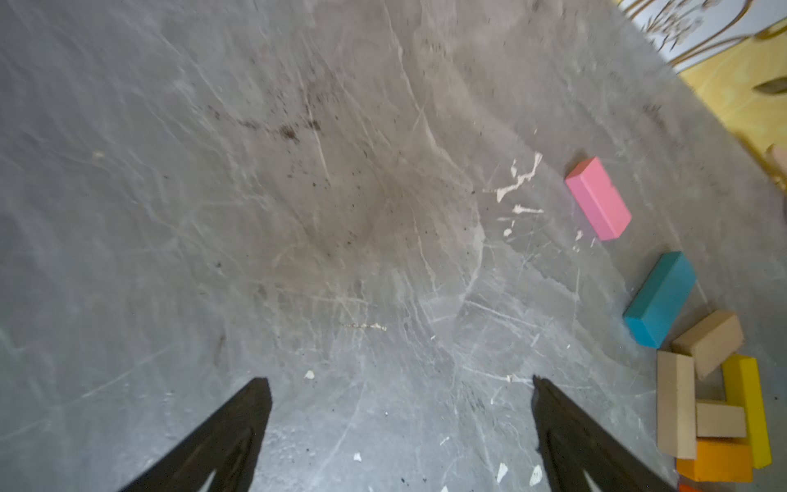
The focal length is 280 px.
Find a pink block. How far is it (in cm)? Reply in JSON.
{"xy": [588, 181], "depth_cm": 22.0}
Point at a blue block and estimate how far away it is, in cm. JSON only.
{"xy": [651, 313], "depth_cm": 22.8}
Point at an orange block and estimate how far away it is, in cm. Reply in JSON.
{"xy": [722, 463], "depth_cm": 23.5}
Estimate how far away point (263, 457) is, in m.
0.134
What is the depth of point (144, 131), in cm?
13.2
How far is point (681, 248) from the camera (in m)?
0.280
